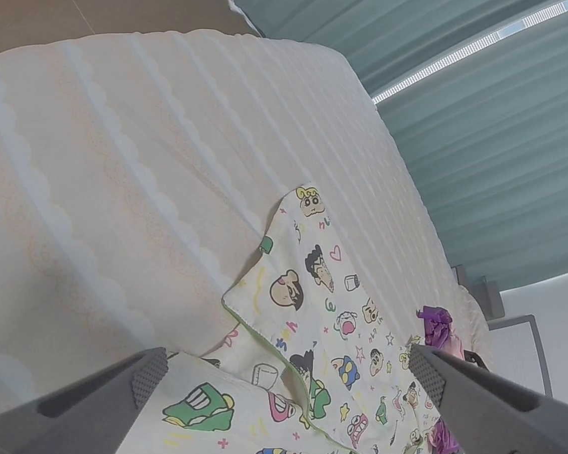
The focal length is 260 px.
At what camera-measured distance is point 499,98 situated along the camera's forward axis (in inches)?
41.38

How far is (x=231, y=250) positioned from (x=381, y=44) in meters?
1.496

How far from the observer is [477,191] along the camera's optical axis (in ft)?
4.580

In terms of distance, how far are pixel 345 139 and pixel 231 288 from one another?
0.496 metres

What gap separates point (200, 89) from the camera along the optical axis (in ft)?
0.907

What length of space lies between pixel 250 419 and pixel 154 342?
0.293 feet

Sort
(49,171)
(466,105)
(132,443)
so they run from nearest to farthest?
(132,443), (49,171), (466,105)

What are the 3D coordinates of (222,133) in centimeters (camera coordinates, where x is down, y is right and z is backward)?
(-10.6, -7.0, -28.2)

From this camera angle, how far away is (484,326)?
1.327 meters

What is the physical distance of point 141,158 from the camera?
0.196 m

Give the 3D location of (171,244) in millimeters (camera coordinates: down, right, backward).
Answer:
(13, -88, -195)

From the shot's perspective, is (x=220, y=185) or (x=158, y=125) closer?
(x=158, y=125)

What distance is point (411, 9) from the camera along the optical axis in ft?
3.325

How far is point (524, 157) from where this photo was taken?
1.148m

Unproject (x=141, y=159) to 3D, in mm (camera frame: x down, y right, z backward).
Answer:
(-56, -118, -197)

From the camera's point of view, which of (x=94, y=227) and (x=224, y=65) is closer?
(x=94, y=227)

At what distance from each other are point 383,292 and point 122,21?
121.4cm

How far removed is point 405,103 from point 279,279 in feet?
4.752

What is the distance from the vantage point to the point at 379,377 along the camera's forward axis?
364 millimetres

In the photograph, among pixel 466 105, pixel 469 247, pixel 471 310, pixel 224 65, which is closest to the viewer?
pixel 224 65

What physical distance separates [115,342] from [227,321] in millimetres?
92

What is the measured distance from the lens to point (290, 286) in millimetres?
259

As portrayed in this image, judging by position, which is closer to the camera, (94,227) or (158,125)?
(94,227)
